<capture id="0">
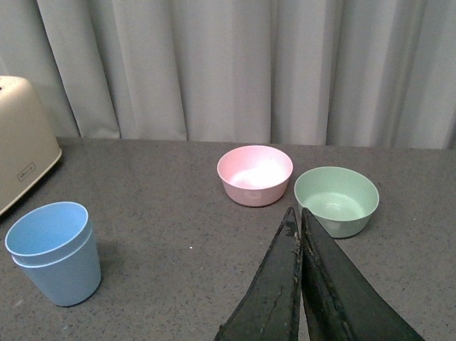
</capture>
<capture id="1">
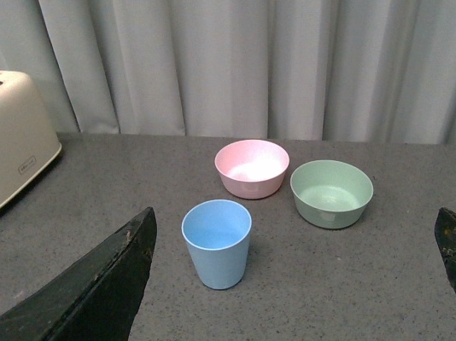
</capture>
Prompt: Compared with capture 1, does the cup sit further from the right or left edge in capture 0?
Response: Right

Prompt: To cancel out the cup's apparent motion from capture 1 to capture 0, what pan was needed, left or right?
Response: Left

